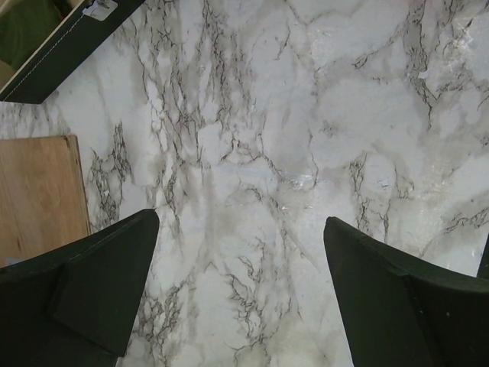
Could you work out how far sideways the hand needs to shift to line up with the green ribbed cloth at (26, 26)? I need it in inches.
For the green ribbed cloth at (26, 26): 8.7 inches to the left.
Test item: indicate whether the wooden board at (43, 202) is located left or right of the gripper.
The answer is left.
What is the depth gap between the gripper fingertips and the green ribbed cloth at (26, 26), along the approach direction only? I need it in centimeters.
24.4 centimeters or so.
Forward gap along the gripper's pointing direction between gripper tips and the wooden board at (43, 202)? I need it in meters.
0.157 meters more.
